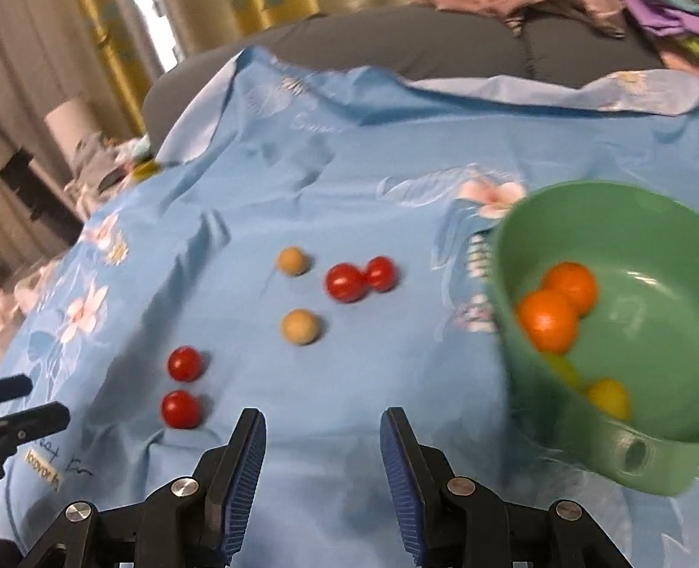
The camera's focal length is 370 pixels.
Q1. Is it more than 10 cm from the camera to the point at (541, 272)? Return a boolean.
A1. true

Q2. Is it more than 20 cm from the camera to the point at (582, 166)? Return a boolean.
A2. true

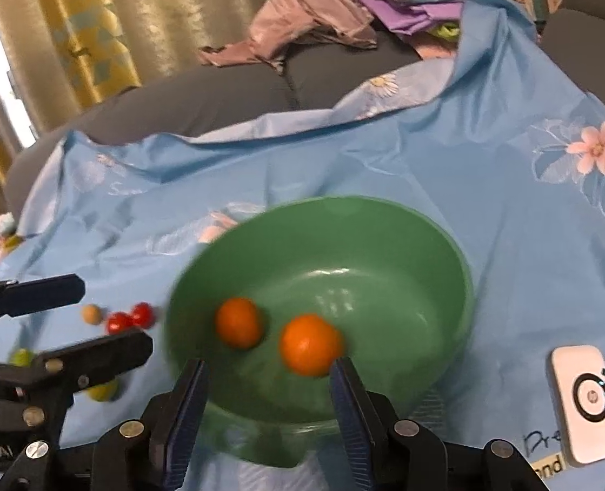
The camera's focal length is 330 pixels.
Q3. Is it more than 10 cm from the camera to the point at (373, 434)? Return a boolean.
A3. false

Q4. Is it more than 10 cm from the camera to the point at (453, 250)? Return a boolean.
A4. true

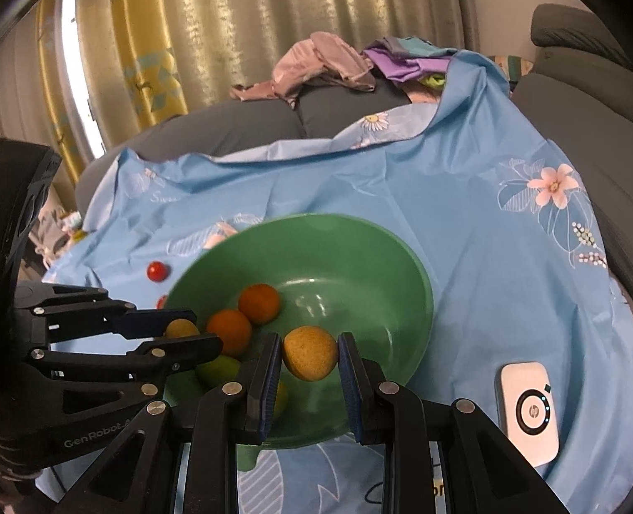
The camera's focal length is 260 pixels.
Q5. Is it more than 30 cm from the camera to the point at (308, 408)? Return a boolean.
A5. false

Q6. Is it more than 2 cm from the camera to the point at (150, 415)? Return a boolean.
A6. true

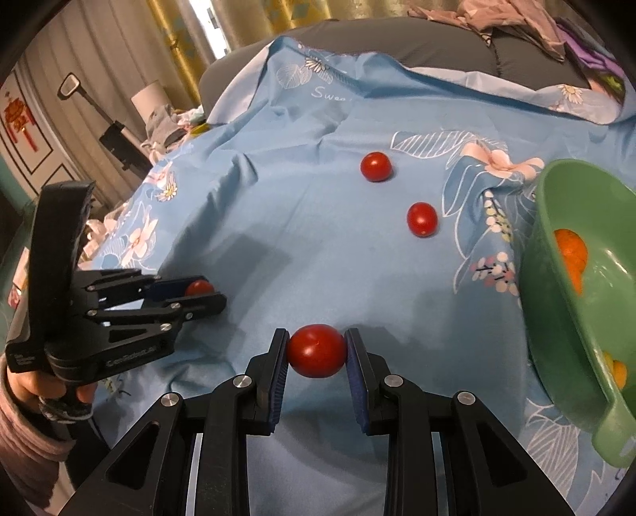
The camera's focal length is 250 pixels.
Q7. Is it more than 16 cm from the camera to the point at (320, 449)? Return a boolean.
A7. false

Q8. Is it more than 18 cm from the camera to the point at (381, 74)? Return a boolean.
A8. true

